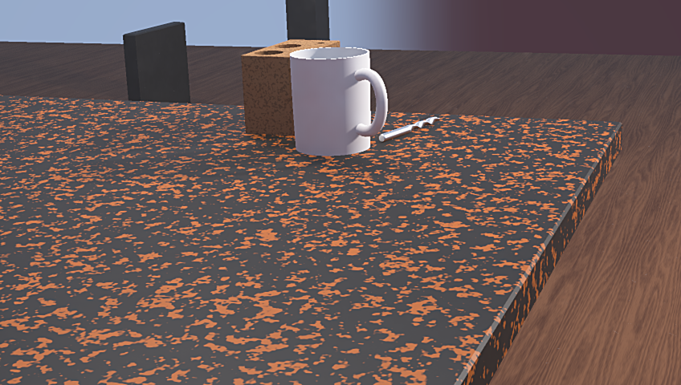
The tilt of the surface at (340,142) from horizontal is 88 degrees.
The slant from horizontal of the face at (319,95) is 89 degrees.
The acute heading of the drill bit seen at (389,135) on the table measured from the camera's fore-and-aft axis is 38 degrees.
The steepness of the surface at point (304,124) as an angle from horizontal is 89 degrees.
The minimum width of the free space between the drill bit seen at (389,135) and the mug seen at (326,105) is 0.4 in.
